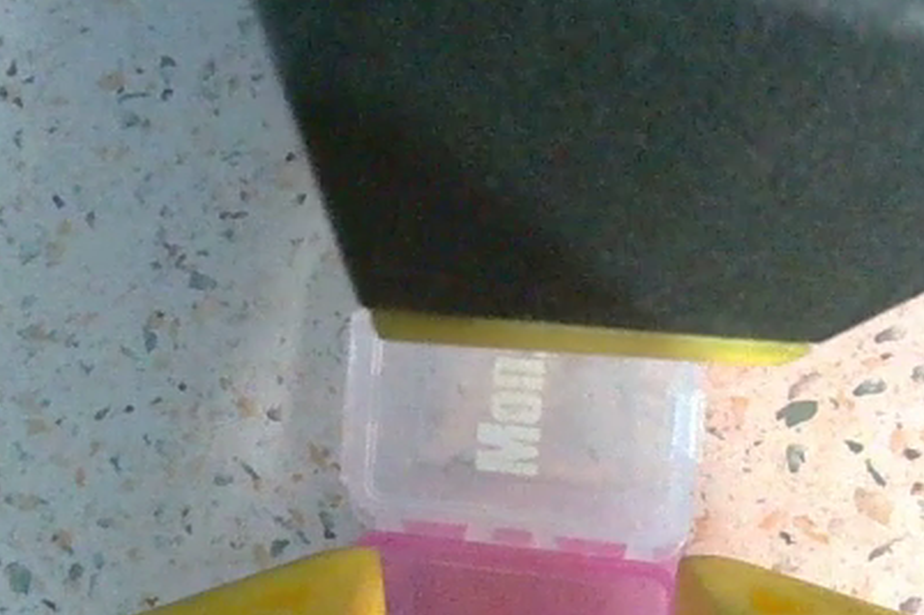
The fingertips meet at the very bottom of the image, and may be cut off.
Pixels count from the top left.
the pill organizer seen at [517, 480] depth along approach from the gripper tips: 13mm
